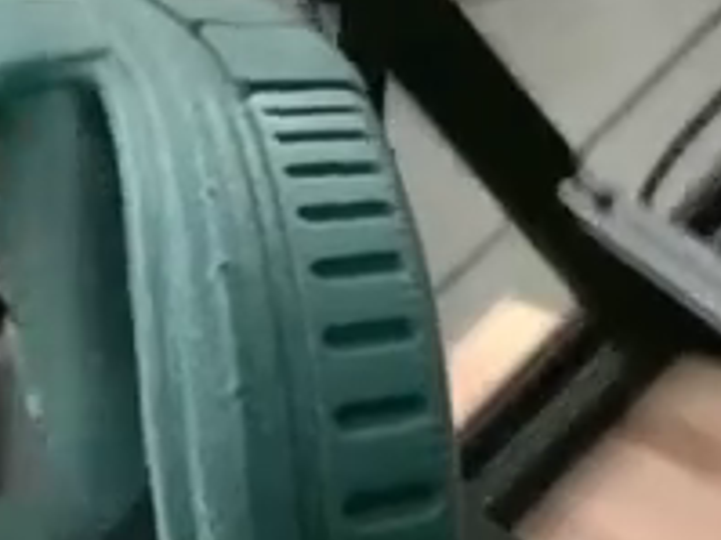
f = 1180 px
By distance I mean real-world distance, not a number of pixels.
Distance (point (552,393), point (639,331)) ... 0.056 meters
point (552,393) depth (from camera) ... 0.623 meters
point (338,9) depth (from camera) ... 0.509 meters
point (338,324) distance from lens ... 0.079 meters
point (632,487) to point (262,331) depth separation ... 0.480 meters
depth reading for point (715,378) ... 0.580 meters
